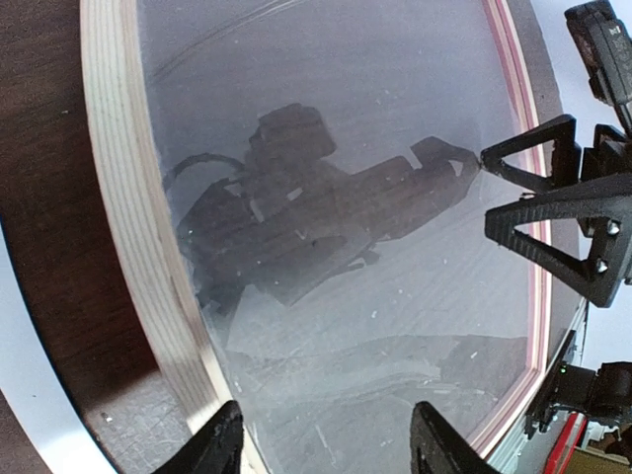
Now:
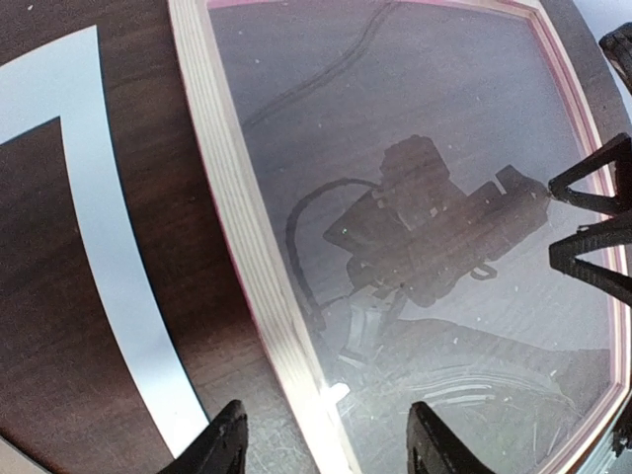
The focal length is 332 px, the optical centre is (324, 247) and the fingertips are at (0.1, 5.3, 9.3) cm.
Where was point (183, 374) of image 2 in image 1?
[39, 344]
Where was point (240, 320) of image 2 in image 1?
[108, 274]
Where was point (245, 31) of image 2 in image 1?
out of view
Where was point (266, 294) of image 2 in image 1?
[139, 242]
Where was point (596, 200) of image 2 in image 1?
[530, 178]
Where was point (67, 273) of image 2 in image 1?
out of view
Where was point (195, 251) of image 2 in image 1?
[59, 180]
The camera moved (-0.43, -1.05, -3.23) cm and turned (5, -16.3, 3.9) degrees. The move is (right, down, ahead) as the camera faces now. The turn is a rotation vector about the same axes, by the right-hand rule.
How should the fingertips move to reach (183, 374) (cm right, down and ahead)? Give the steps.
Same point in image 1: (39, 344)
Lens distortion: too large to triangulate
Estimated depth ≈ 13.4 cm
Right of the camera ≈ -6.4 cm
Down from the camera ≈ 5.8 cm
From the fingertips = (right, down, depth) - fingertips = (-6.4, 5.8, 13.4) - (0.1, 5.3, 9.3) = (-6.5, 0.5, 4.1) cm
Would the fingertips close on that exact spot? no
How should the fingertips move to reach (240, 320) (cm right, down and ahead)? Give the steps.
Same point in image 1: (108, 274)
Lens distortion: too large to triangulate
Estimated depth ≈ 14.4 cm
Right of the camera ≈ -3.8 cm
Down from the camera ≈ 3.3 cm
From the fingertips = (right, down, depth) - fingertips = (-3.8, 3.3, 14.4) - (0.1, 5.3, 9.3) = (-3.9, -2.0, 5.1) cm
Would the fingertips close on that exact spot? no
